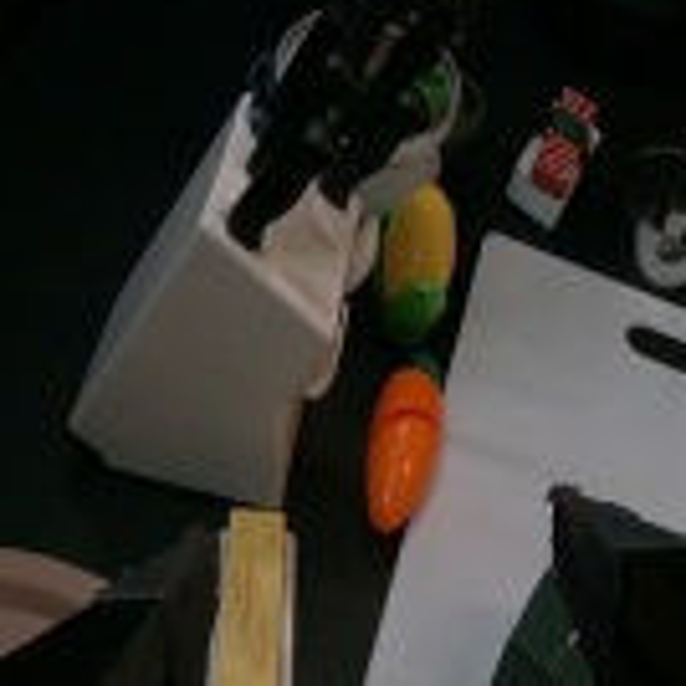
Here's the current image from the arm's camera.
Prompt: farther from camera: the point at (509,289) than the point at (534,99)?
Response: nope

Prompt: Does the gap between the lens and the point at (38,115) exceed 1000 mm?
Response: nope

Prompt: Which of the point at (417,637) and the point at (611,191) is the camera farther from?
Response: point at (611,191)

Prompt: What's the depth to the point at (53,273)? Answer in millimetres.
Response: 514

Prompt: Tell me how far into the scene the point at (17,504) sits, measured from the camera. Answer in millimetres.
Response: 428

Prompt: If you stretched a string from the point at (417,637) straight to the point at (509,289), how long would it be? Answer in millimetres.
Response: 207

